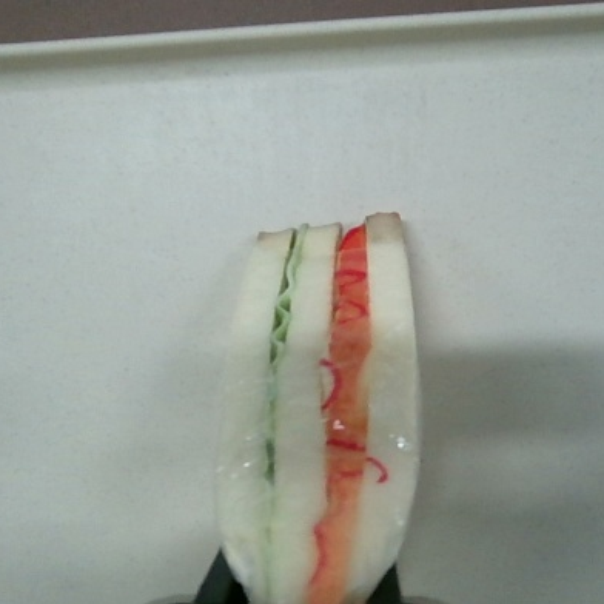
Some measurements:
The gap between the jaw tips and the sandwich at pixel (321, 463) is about 2 in.
